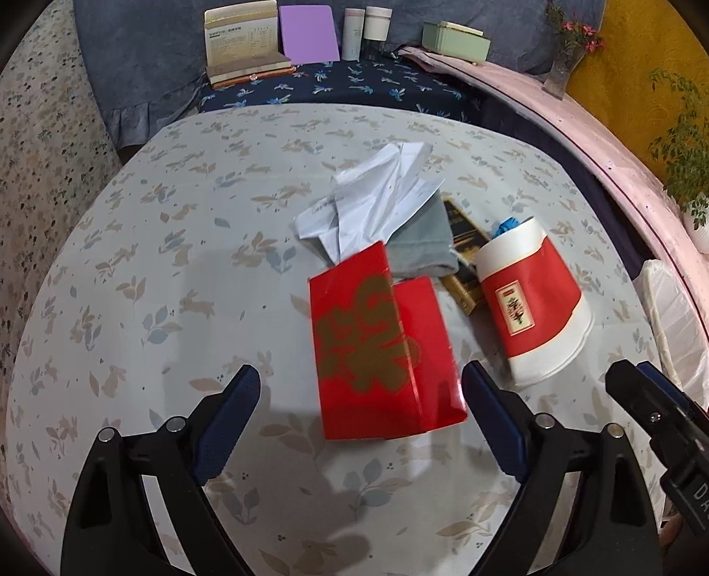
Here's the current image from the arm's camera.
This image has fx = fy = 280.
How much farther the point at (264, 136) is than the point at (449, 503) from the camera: 17.8 centimeters.
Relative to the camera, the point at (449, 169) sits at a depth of 26.8 centimeters.
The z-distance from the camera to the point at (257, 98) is 43.1 centimeters.
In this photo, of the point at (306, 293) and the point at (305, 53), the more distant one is the point at (305, 53).
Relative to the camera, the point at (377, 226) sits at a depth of 17.3 centimeters.
